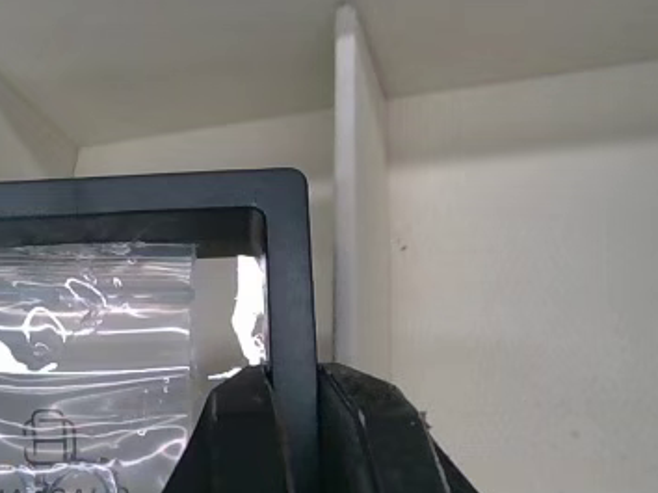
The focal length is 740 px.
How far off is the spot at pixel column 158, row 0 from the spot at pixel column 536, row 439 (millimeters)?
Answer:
104 millimeters.
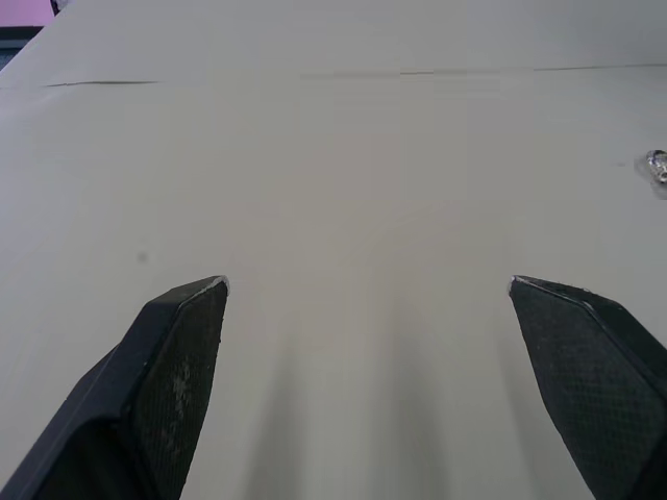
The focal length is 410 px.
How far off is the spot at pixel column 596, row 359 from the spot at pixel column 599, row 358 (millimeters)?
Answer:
1 millimeter.
